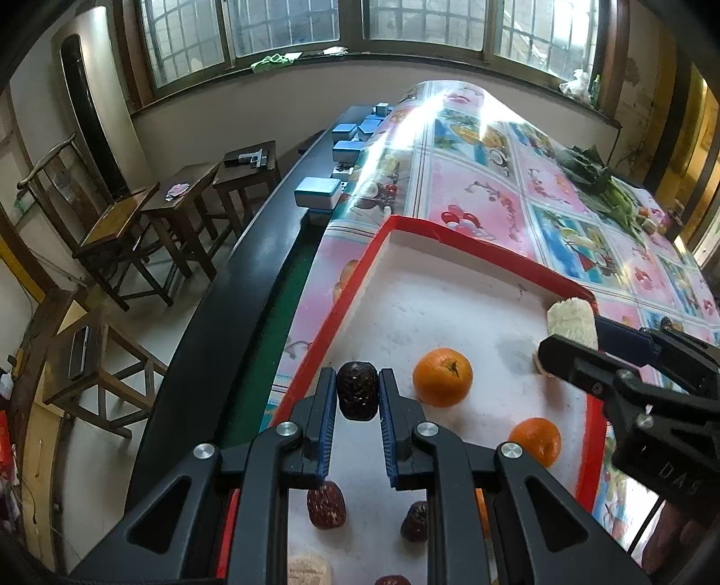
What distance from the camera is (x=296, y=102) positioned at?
1.02 metres

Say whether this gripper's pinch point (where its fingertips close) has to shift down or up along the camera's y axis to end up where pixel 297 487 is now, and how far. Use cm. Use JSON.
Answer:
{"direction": "down", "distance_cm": 1.7}

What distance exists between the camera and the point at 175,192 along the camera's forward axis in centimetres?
89.2

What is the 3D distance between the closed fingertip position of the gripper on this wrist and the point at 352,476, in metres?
0.07

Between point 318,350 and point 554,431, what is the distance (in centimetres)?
15.1

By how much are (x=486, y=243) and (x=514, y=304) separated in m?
0.06

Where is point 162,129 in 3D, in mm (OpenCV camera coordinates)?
(-1126, -1010, 1064)

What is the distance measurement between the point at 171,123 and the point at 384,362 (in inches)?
68.27

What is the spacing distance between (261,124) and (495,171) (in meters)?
1.27

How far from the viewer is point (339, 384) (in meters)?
0.11

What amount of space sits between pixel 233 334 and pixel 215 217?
54.47 inches

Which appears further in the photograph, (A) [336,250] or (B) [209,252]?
(B) [209,252]

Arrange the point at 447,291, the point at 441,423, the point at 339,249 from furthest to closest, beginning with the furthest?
the point at 339,249 > the point at 447,291 > the point at 441,423

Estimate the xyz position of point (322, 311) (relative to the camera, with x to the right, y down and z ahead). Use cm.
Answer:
(-2.5, 0.6, 20.3)

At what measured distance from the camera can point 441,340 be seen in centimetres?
18.7

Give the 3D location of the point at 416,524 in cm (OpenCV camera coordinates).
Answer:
(3.1, 11.5, 10.8)

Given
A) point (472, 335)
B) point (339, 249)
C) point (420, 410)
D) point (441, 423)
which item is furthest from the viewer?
point (339, 249)

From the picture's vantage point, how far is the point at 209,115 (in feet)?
3.45

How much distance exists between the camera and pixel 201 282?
3.973 feet

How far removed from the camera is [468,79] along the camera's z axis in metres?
0.82

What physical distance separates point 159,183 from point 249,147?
48.4cm

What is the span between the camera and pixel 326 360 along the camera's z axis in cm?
17.5

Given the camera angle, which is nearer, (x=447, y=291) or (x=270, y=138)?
(x=447, y=291)

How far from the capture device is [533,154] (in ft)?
1.18

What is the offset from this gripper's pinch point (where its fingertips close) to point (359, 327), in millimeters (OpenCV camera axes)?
(2, -18, 62)

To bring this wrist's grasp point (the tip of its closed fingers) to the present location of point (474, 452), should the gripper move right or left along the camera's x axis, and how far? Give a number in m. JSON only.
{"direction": "right", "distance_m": 0.036}

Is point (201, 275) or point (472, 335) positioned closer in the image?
point (472, 335)
